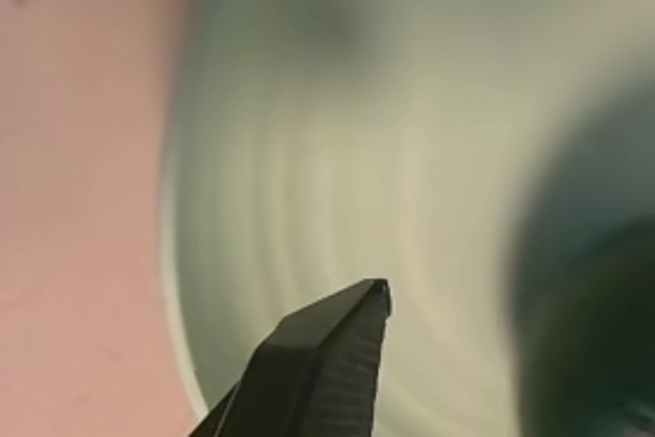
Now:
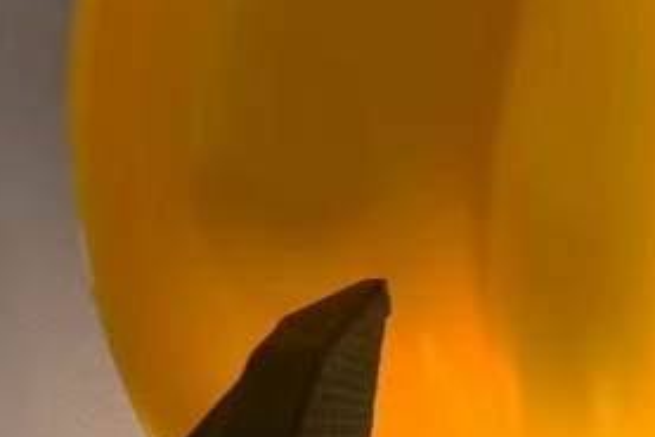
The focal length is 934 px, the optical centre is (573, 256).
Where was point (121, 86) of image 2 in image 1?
out of view
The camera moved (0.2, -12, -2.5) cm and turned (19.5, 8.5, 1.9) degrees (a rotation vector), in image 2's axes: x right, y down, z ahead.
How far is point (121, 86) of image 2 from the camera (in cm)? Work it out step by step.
In image 1: out of view, so can't triangulate
Estimated depth ≈ 12.0 cm
